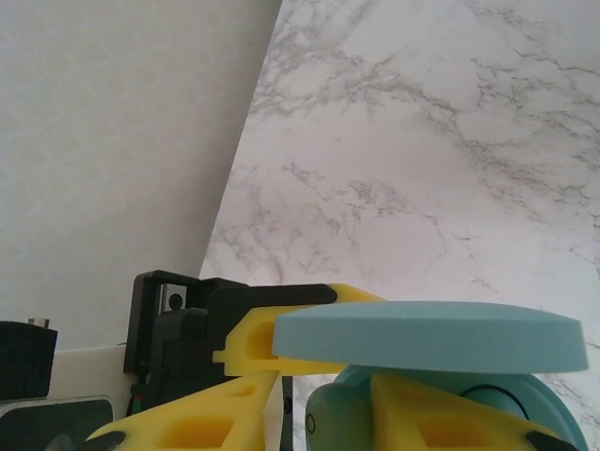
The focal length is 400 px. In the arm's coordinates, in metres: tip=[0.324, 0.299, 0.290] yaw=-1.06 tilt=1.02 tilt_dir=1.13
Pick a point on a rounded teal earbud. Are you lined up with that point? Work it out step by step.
Rounded teal earbud: pixel (335, 430)
Going straight down, the gripper lands at: (331, 384)
Error right in the image ≈ 0.004 m
Error up in the image ≈ -0.009 m
Image right, in the arm's axes = (cos(yaw), sin(yaw)) = (cos(-1.06), sin(-1.06)) = (0.489, -0.872)
Image up, in the arm's axes = (-sin(yaw), cos(yaw)) = (0.872, 0.489)
Move = error right × image right + error up × image up = 0.004 × (0.489, -0.872) + (-0.009) × (0.872, 0.489) = (-0.006, -0.008) m
New position = tip + move = (0.324, 0.299) + (-0.006, -0.008) = (0.318, 0.291) m
Length of the move = √((-0.006)² + (-0.008)²) = 0.010 m
Lined up (within 0.02 m)? 0.010 < 0.02, so yes
